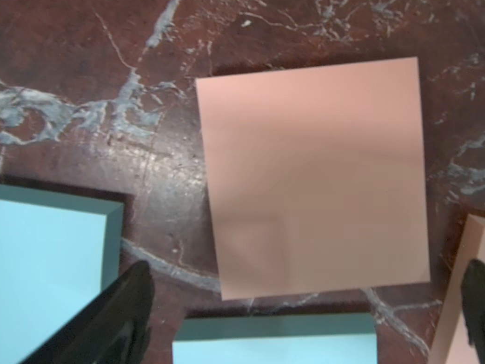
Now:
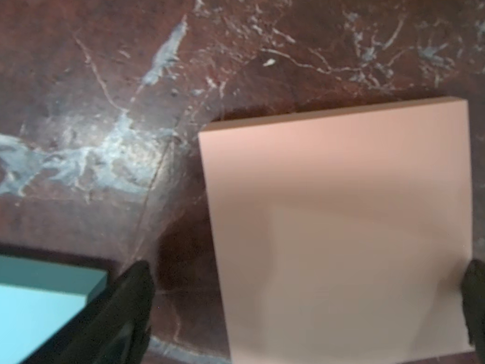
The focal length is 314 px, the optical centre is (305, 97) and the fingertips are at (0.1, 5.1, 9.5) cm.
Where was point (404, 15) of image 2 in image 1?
out of view
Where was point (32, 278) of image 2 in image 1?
[66, 207]
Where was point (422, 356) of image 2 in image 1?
[393, 282]
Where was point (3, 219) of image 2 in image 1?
[44, 161]
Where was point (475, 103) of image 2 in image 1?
[425, 50]
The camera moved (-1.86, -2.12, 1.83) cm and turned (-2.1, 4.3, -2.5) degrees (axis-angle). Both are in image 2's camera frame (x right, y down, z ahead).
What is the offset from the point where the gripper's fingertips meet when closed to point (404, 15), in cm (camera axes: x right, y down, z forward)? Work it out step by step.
Match in image 1: out of view, so can't triangulate
Estimated depth ≈ 9.7 cm
Right of the camera = (x - centre x) * depth / focal length = (404 - 305) * 9.7 / 314 = 3.1 cm
Down from the camera = (y - centre y) * depth / focal length = (15 - 97) * 9.7 / 314 = -2.5 cm
Offset = (right, down, depth) - fingertips = (3.1, -2.5, 9.7) - (0.1, 5.1, 9.5) = (3.0, -7.6, 0.2) cm
Between the fingers? no
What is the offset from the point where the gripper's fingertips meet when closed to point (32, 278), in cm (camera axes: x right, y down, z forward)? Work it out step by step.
Match in image 1: (66, 207)
Lens distortion: small
Without the rotation = (66, 207) rotated by (2.1, -4.3, 2.5) degrees = (25, 189)
Shift in y = 189 - 278 = -89 px
Pixels from centre = 189 - 97 = 92 px
Depth = (focal length * move down - pixels from centre * move ahead) / shift = (314 * (-2.12) - 92 * 1.83) / (-89) = (-665.68 - 168.36) / (-89) = -834.04 / (-89) = 9.4 cm
Right of the camera ≈ -8.2 cm
Down from the camera ≈ 5.1 cm
Offset = (right, down, depth) - fingertips = (-8.2, 5.1, 9.4) - (0.1, 5.1, 9.5) = (-8.3, 0.0, -0.1) cm
Between the fingers? no
